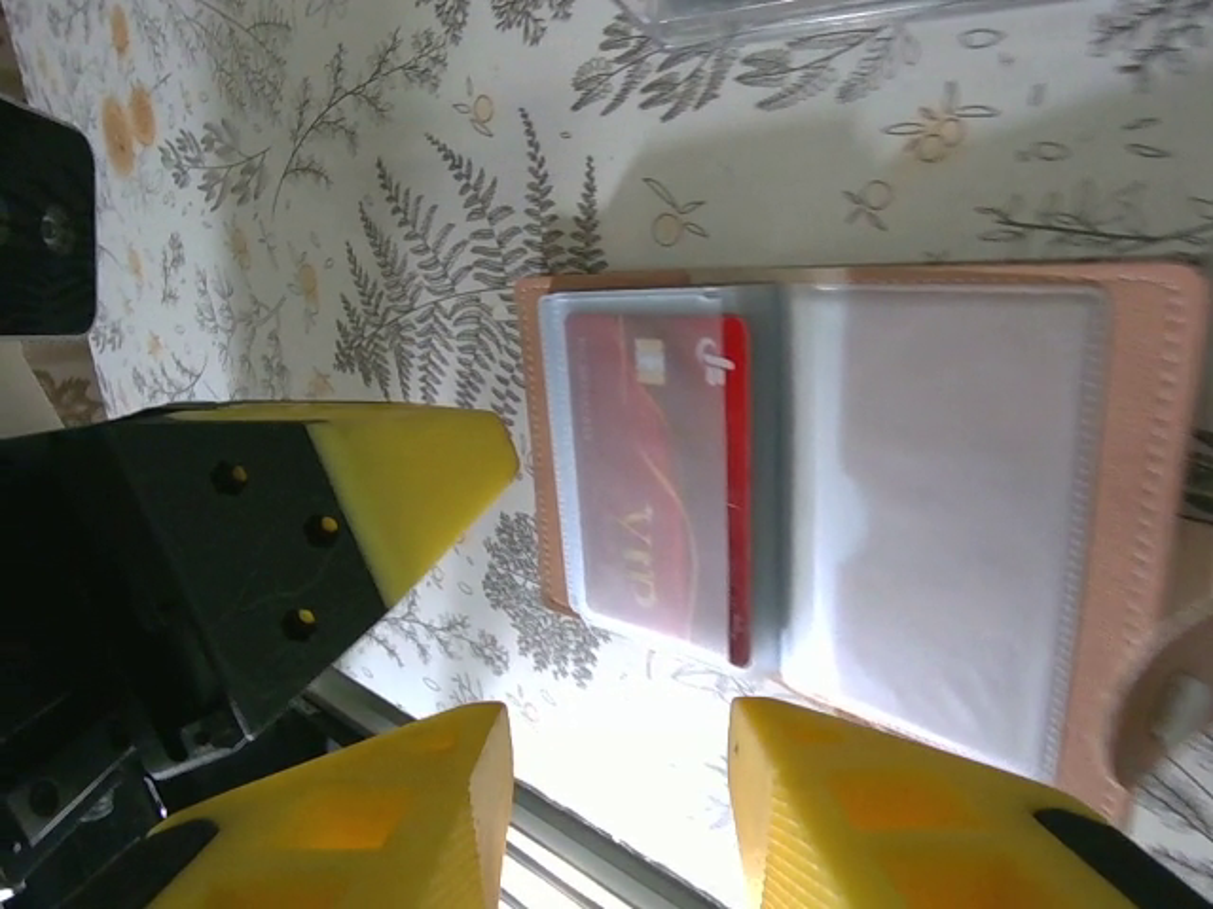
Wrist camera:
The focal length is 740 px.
Judging from the image, the red credit card is about 8.2 cm long.
The depth of the red credit card is 17.7 cm.
